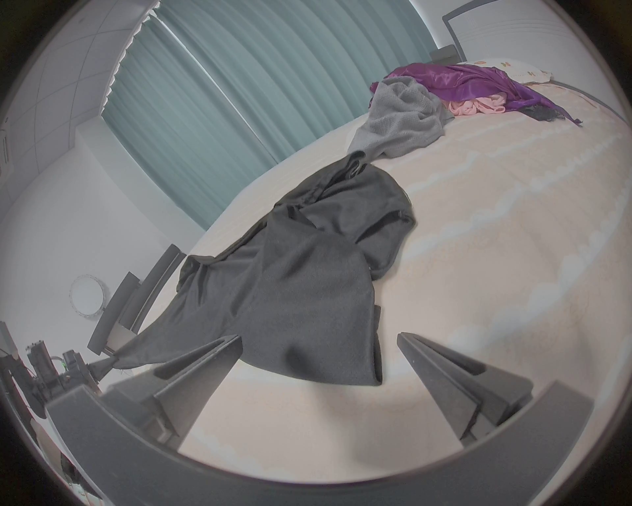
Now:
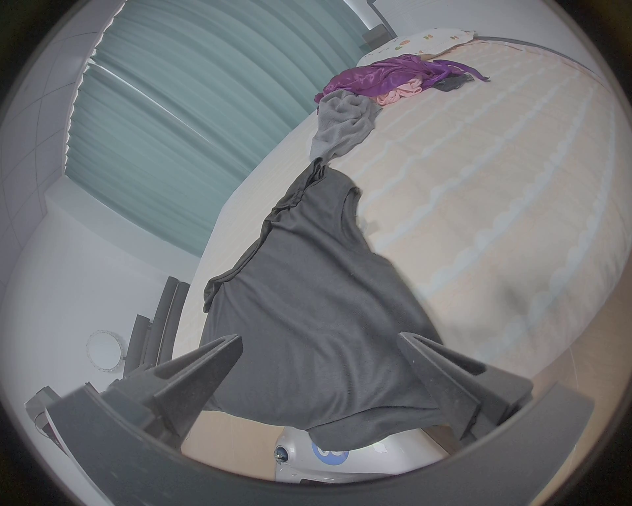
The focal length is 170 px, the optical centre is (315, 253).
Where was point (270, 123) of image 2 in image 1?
[314, 117]
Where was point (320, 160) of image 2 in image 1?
[361, 155]
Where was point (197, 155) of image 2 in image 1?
[232, 131]
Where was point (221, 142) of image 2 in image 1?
[259, 124]
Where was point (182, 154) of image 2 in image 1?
[218, 125]
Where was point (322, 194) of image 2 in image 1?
[352, 201]
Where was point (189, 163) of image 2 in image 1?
[222, 137]
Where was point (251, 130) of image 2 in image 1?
[293, 120]
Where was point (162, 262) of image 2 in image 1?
[169, 227]
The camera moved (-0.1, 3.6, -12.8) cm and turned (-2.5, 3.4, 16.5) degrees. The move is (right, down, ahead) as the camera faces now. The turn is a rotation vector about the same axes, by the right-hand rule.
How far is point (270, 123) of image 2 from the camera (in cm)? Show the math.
Same point in image 1: (314, 117)
Lens distortion: too large to triangulate
Estimated depth ≈ 124.2 cm
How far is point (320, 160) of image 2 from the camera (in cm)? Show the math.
Same point in image 1: (361, 155)
Lens distortion: too large to triangulate
Estimated depth ≈ 36.2 cm
